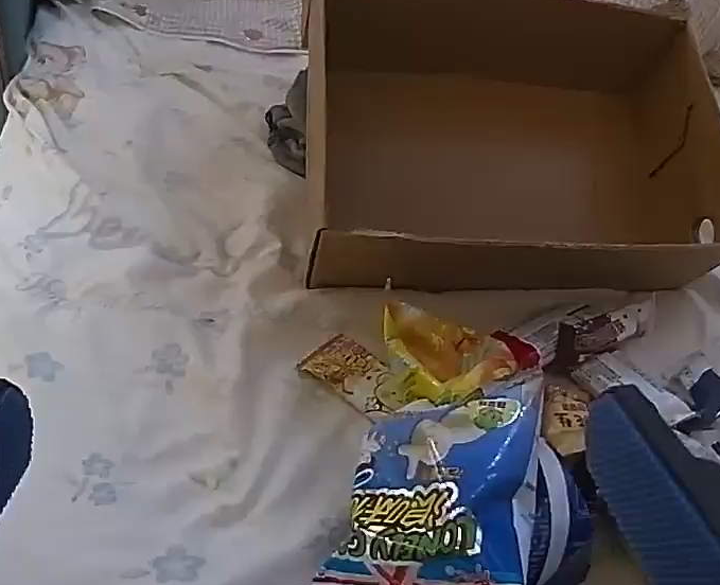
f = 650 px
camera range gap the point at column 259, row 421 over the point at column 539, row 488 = 7.7 cm
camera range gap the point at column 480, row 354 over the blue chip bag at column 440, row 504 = 9.1 cm
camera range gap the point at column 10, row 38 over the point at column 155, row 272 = 15.8 cm
